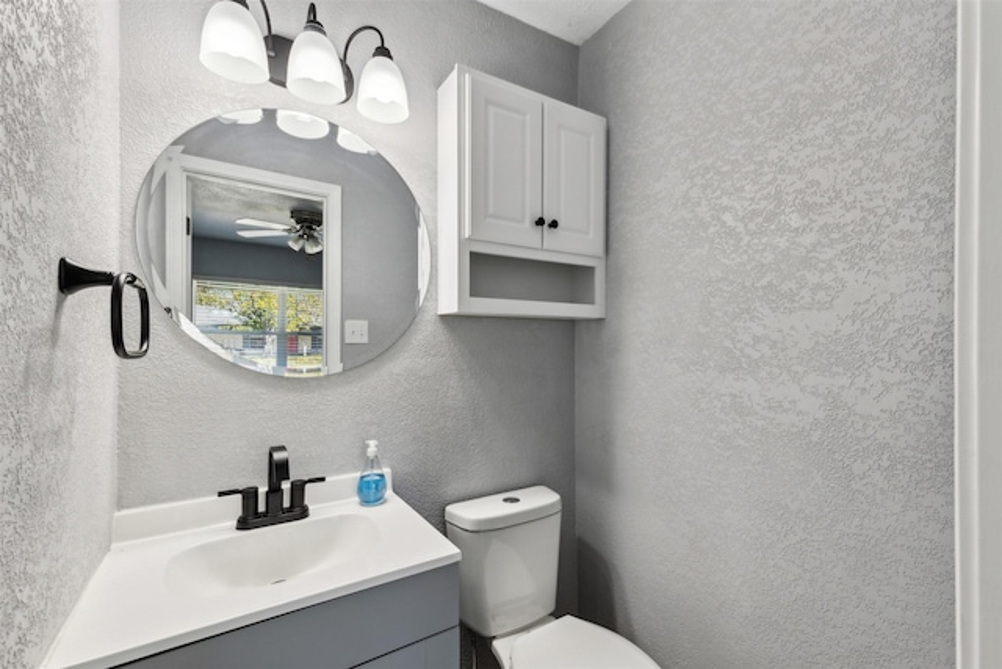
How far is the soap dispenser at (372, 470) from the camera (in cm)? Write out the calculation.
Edges: (372, 439), (372, 506)
Real span: about 18.9 cm
Span in pixels = 506 - 439 = 67 px
Focal length: about 450 px
Depth = focal length * real span / span in pixels = 450 * 18.9 / 67 = 126.9 cm
